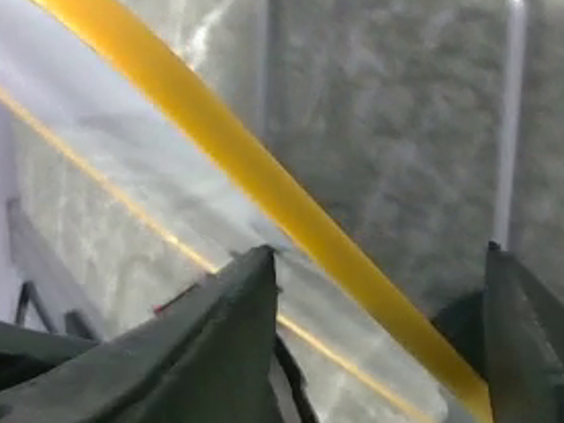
**Would point (82, 186) be farther from the viewpoint than point (436, 131)? (yes/no)**
Yes.

**checking depth order, point (534, 119) or point (405, 229) nearer the camera?**
Point (534, 119).

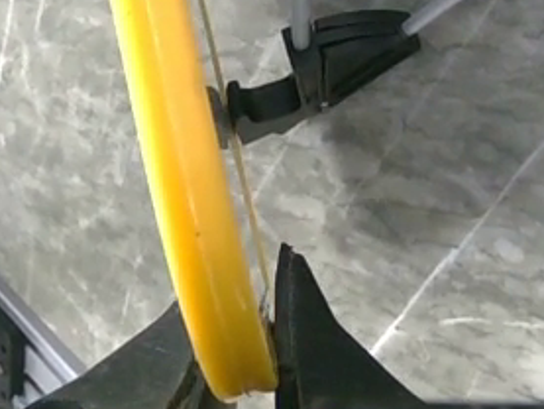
**Would point (30, 374) be farther from the viewpoint than point (364, 130)? (yes/no)**
Yes.

**checking depth order, point (281, 347) or point (531, 398) nearer the camera?**
Point (281, 347).

